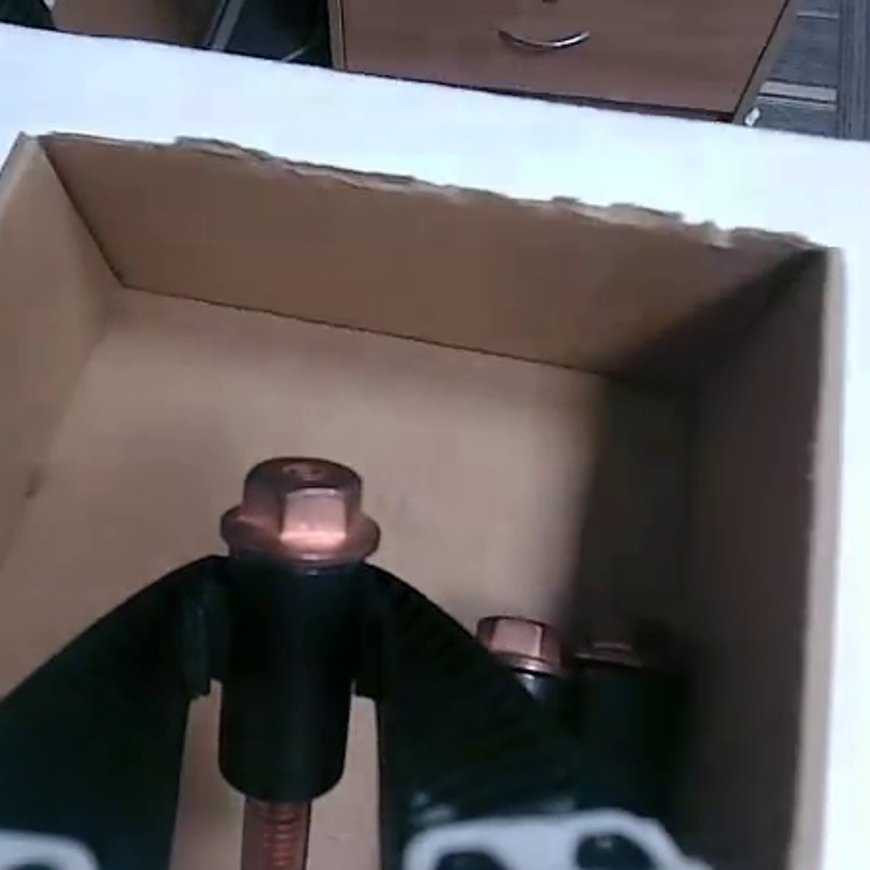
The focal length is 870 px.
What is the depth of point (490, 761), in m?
0.091
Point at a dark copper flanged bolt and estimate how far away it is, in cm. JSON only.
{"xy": [299, 516], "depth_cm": 12.1}
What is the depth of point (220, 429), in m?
0.203
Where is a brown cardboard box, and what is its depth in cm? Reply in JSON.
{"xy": [579, 400], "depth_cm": 19.7}
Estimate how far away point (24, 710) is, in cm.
9.8
